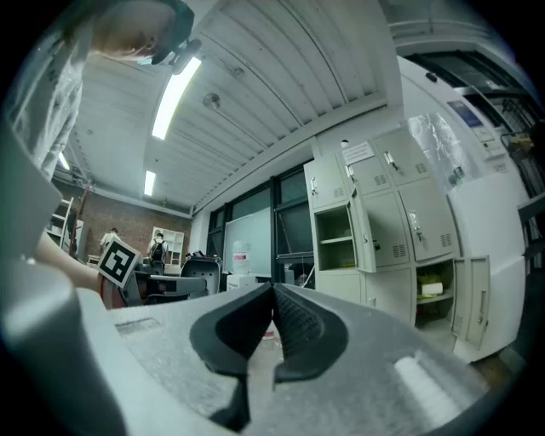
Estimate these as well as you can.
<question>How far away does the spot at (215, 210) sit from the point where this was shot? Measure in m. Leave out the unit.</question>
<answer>3.92</answer>
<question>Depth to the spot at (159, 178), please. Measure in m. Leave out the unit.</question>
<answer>2.53</answer>
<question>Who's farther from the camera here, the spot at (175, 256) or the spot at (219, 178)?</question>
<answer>spot at (175, 256)</answer>
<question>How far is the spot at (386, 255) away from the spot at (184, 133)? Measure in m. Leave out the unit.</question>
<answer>2.82</answer>
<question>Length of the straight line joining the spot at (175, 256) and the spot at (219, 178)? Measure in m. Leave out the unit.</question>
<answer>3.00</answer>
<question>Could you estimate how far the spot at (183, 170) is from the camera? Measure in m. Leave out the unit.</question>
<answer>2.44</answer>
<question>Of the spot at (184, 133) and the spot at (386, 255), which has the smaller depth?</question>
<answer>spot at (386, 255)</answer>
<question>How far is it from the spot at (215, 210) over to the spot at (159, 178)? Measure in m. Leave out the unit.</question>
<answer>1.88</answer>
